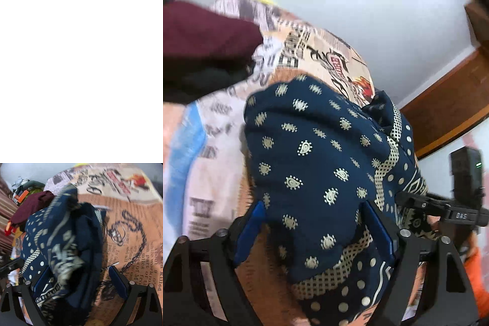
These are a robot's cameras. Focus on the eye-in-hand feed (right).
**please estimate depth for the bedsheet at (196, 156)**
4.8 inches.

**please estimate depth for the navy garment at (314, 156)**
4.4 inches.

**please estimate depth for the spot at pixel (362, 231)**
4.1 inches.

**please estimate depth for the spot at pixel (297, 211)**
3.9 inches.

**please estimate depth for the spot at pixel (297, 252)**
3.5 inches.

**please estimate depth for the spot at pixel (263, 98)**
5.1 inches.

